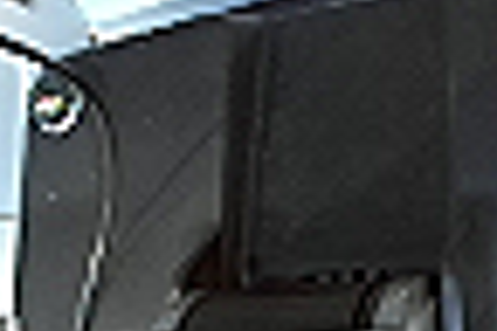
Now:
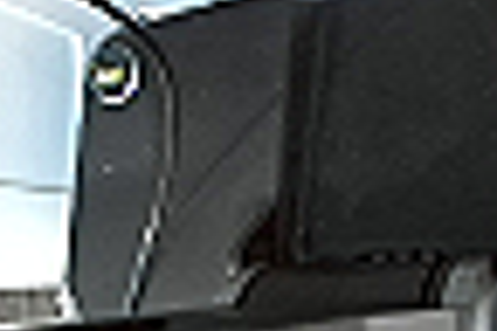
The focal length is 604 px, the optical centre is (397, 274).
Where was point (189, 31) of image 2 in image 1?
[129, 58]
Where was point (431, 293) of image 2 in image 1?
[362, 316]
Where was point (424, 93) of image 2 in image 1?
[363, 114]
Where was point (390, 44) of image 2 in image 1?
[329, 67]
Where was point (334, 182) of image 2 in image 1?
[278, 204]
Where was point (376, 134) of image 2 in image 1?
[317, 156]
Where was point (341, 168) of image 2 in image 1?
[284, 191]
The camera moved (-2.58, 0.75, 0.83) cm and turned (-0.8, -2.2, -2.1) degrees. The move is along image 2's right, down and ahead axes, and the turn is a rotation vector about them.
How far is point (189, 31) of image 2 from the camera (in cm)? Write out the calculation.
Same point in image 1: (129, 58)
Lens distortion: small
With the camera's turn undone = (129, 58) rotated by (0.8, 2.2, 2.1) degrees = (163, 43)
Shift in x = 163 - 189 = -26 px
Pixels from centre = 163 - 397 = -234 px
Depth = (focal length * move right - pixels from centre * move ahead) / shift = (604 * (-2.58) - (-234) * 0.83) / (-26) = (-1558.32 - (-194.22)) / (-26) = -1364.1 / (-26) = 52.5 cm
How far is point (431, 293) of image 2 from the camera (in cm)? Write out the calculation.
Same point in image 1: (362, 316)
Lens distortion: small
With the camera's turn undone = (362, 316) rotated by (0.8, 2.2, 2.1) degrees = (384, 307)
Shift in x = 384 - 431 = -47 px
Pixels from centre = 384 - 397 = -13 px
Depth = (focal length * move right - pixels from centre * move ahead) / shift = (604 * (-2.58) - (-13) * 0.83) / (-47) = (-1558.32 - (-10.79)) / (-47) = -1547.53 / (-47) = 32.9 cm
